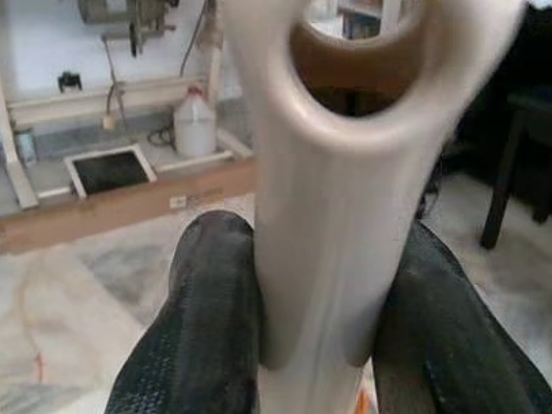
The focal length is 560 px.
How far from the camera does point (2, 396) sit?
1051mm

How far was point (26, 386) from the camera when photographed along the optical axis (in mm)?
1075

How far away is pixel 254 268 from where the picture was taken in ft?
0.271

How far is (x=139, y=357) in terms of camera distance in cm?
6.9

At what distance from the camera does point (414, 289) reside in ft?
0.262

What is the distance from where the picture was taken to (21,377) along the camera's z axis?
3.589 feet

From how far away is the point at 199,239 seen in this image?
9.5cm

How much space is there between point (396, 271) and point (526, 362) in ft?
0.073

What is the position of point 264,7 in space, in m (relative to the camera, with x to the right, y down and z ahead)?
(-0.002, -0.027, 0.075)

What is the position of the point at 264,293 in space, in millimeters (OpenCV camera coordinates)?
(-2, 13, 81)

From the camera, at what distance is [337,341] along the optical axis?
0.273 ft
